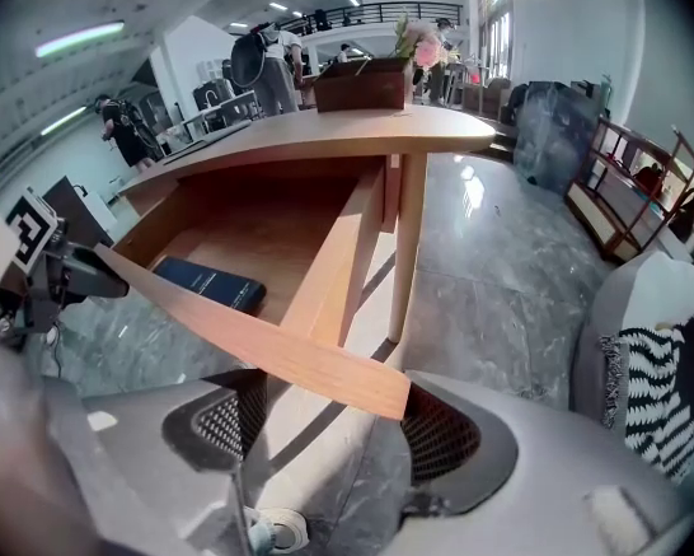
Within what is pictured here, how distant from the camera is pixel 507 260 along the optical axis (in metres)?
0.613

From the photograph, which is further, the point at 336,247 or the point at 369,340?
the point at 369,340

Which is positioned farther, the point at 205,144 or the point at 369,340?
the point at 369,340

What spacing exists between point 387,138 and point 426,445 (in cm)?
20.1

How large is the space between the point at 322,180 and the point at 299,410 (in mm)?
470

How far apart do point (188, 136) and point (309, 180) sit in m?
4.319

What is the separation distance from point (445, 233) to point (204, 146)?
81.5 cm

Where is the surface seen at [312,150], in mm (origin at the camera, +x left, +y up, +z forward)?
(28, 108, 142)

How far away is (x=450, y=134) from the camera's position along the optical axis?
0.443ft

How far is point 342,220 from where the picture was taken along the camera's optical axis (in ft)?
0.423

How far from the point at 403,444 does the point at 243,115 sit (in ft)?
12.755

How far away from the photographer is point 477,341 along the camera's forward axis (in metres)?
0.448

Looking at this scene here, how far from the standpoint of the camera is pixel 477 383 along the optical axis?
1.256 ft

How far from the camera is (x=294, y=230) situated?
0.205 meters

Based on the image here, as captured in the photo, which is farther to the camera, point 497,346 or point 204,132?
point 204,132

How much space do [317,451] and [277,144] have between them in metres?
0.520

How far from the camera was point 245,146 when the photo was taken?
0.168 metres

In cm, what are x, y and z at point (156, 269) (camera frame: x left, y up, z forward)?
(24.7, 1.2, 18.3)

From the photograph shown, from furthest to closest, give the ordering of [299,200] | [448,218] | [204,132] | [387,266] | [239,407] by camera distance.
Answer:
1. [204,132]
2. [448,218]
3. [387,266]
4. [299,200]
5. [239,407]

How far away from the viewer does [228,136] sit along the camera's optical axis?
30.6cm

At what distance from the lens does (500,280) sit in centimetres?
56.1

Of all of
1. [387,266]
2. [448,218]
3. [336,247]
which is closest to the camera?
[336,247]

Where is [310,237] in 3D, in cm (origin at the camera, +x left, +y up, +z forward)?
(3.8, 4.3, 19.7)
